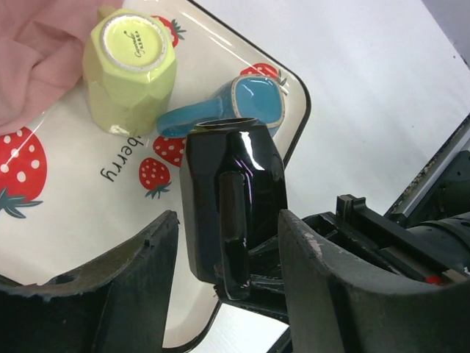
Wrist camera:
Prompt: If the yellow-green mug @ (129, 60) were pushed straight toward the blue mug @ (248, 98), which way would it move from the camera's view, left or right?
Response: Right.

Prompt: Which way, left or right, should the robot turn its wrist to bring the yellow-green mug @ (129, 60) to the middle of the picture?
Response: Left.

